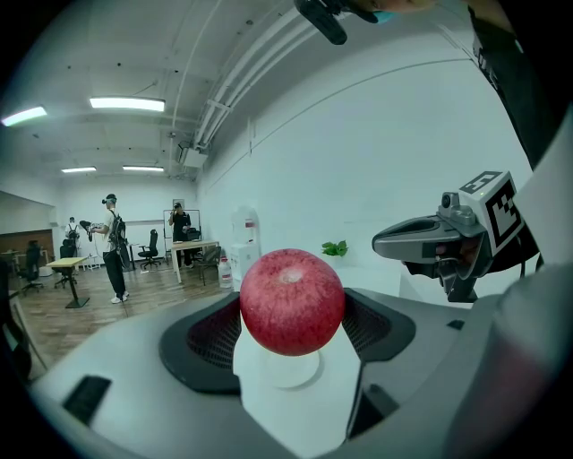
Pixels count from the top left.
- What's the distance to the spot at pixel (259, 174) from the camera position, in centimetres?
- Around 153.5 centimetres
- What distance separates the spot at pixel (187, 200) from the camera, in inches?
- Around 171.2 inches
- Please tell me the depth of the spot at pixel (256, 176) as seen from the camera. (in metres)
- Around 1.573 metres
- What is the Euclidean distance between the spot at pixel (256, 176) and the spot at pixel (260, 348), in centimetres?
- Around 162.7 centimetres
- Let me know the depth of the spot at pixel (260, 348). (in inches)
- Around 12.0 inches
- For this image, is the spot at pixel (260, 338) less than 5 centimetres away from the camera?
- No
